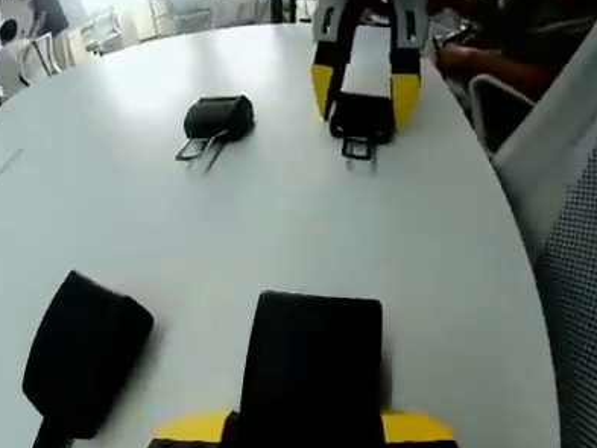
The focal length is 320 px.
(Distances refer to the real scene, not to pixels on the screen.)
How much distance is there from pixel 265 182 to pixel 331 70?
11.7 cm

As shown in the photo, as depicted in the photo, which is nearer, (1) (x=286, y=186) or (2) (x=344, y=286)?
(2) (x=344, y=286)

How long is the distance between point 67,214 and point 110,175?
5.0 cm

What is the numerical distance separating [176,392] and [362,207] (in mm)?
147

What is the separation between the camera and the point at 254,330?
10.9 centimetres

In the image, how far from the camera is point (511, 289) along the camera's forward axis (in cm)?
15.2

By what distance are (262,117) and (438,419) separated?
0.866ft

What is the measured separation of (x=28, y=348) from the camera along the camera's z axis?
5.17 inches

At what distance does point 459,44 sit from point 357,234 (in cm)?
90.7

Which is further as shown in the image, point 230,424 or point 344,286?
point 344,286

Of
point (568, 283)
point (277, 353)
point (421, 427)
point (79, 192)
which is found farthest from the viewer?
point (79, 192)

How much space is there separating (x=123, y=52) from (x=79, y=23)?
3.79 m

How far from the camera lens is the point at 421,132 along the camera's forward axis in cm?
25.9

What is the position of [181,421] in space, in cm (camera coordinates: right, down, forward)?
(-3.7, 6.1, 8.3)

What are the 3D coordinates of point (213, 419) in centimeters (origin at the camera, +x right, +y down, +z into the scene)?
(-2.7, 6.2, 8.6)

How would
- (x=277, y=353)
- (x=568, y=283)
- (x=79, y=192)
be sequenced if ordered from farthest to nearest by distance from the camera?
(x=79, y=192) > (x=568, y=283) > (x=277, y=353)

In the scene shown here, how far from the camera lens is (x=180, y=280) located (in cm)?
16.4

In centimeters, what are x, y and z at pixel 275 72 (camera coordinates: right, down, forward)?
(-2.7, -18.7, 36.3)

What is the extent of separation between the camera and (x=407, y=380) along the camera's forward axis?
4.88 inches

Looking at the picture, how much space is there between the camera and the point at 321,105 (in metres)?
0.26

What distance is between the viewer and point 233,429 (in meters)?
0.09

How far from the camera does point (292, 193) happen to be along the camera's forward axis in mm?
207
